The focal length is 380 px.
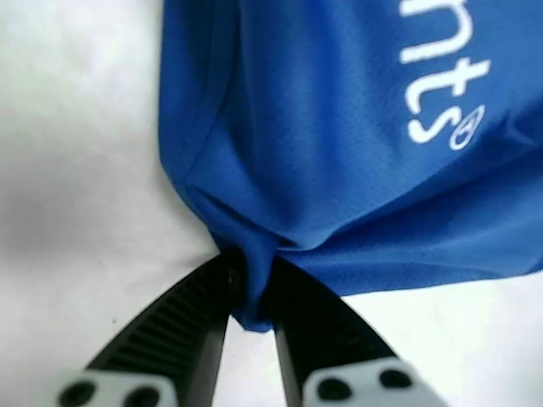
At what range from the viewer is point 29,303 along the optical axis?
0.418 ft

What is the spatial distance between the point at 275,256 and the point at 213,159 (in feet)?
0.13

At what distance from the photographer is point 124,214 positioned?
4.51 inches

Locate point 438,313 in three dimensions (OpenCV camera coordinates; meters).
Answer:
(0.061, 0.040, 0.141)

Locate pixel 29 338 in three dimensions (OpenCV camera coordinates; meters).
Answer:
(-0.085, 0.048, 0.135)

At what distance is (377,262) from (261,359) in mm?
60

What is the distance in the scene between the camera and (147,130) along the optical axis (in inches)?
4.06

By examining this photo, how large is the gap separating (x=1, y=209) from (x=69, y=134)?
0.108 feet

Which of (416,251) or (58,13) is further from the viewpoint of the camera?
(416,251)

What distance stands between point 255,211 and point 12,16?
75 mm

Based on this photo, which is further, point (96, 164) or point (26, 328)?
point (26, 328)

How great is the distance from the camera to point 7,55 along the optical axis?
0.09 meters

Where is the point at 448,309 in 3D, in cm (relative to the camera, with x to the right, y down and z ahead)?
(6.4, 3.9, 14.0)

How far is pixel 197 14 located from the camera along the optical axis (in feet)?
0.30

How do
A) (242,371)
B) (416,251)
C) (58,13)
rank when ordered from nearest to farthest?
(58,13)
(416,251)
(242,371)

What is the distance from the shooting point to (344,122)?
0.10 metres

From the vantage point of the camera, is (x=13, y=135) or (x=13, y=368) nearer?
(x=13, y=135)

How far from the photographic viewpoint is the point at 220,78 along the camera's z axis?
0.323ft

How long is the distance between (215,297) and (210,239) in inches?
0.77

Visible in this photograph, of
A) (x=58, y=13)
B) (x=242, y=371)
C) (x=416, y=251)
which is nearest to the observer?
(x=58, y=13)

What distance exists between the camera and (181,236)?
0.12m

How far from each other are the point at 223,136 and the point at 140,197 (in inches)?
1.26

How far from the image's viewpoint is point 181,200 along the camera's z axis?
4.47 inches
